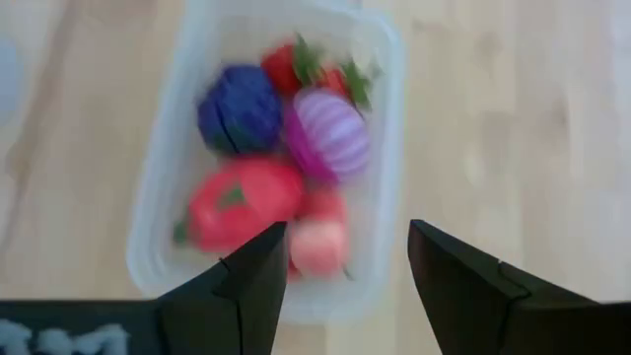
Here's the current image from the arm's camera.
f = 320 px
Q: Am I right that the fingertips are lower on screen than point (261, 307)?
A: No.
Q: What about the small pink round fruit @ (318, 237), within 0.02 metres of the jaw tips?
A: No.
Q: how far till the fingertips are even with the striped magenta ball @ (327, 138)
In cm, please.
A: 7.0
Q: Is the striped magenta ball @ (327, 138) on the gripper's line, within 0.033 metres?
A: Yes.
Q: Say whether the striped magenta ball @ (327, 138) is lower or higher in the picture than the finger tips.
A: Higher.
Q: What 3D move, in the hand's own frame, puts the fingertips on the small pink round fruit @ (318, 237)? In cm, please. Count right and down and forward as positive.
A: [-0.9, 2.9, 4.6]
